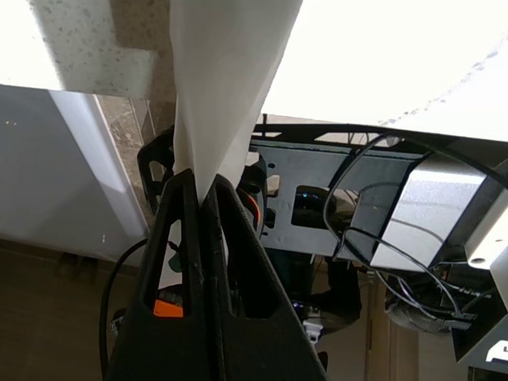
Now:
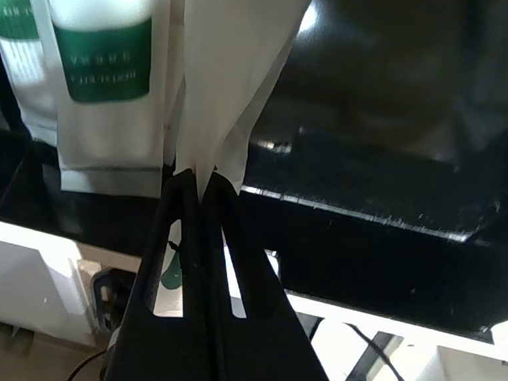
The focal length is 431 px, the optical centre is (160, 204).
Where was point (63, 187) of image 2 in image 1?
out of view
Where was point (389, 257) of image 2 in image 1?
out of view
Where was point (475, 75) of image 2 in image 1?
out of view
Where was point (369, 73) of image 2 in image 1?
out of view
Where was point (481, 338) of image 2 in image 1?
out of view
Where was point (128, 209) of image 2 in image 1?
out of view
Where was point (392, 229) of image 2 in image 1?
out of view
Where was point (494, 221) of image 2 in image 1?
out of view
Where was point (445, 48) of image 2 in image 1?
out of view
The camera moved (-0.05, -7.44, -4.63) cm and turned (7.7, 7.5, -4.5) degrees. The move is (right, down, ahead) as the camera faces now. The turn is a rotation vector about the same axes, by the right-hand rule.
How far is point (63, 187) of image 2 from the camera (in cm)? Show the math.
Same point in image 1: out of view, so can't triangulate
Estimated depth ≈ 18.4 cm
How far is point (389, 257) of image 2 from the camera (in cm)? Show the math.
Same point in image 1: out of view, so can't triangulate
Estimated depth ≈ 17.6 cm
